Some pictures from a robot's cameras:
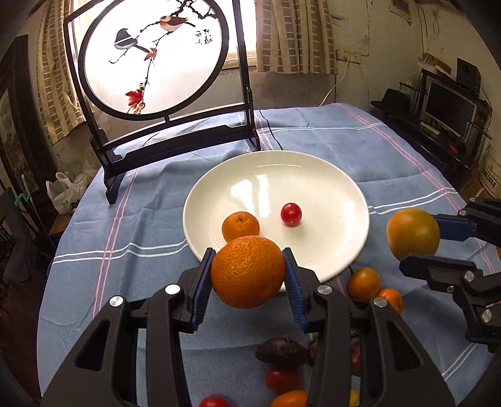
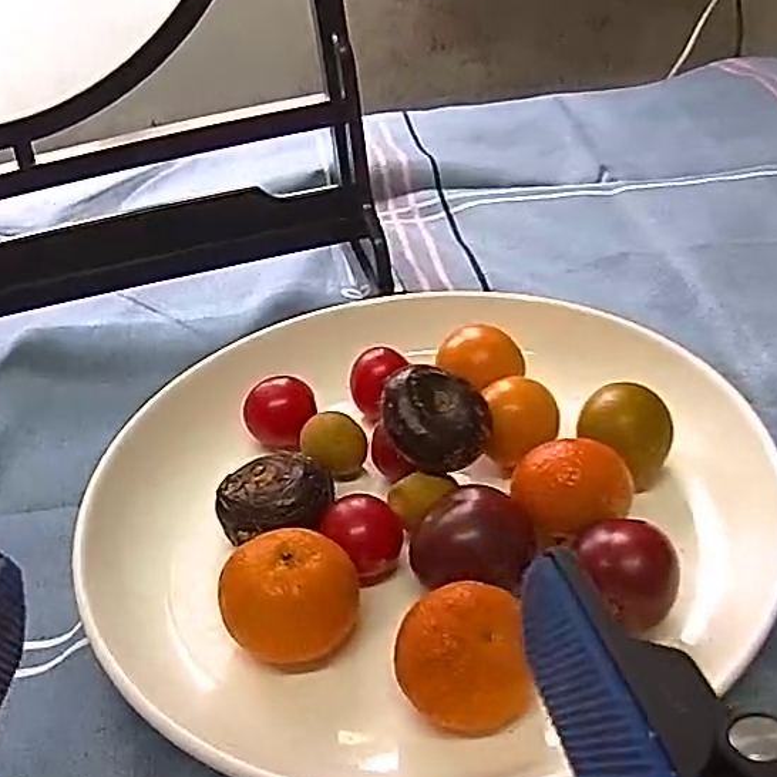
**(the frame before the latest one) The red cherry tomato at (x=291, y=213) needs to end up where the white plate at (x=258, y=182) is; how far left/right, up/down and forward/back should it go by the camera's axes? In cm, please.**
Left 3.8 cm; up 4.9 cm; forward 8.0 cm.

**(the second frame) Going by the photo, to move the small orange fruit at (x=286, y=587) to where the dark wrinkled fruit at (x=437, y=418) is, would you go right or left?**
Right.

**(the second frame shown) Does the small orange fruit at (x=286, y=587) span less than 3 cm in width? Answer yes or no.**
No.

